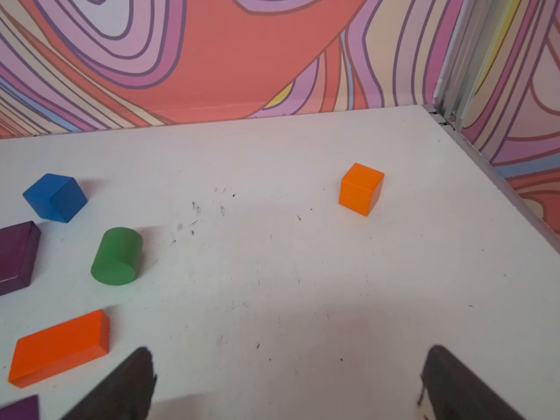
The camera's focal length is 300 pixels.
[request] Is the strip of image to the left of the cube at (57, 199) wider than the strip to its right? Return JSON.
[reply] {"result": "no"}
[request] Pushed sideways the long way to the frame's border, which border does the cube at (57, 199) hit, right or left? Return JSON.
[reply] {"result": "right"}
